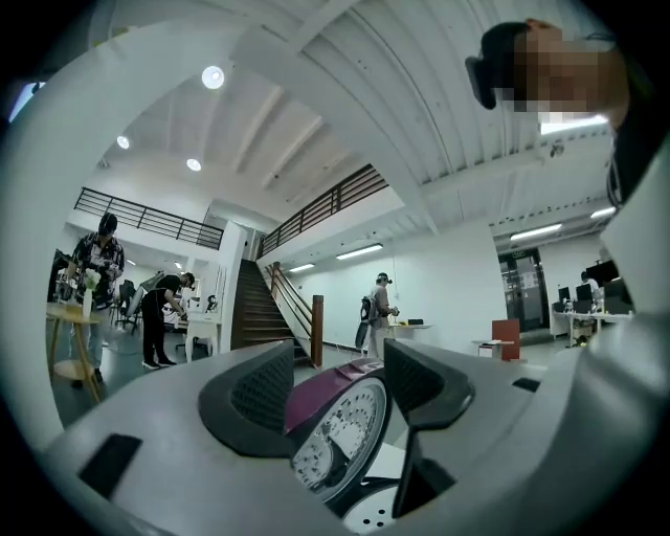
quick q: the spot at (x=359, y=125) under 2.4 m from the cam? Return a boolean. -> true
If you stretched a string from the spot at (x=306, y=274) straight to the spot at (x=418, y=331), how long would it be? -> 4.03 m
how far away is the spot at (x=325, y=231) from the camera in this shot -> 3.10 m
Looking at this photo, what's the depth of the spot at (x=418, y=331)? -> 2.32 m
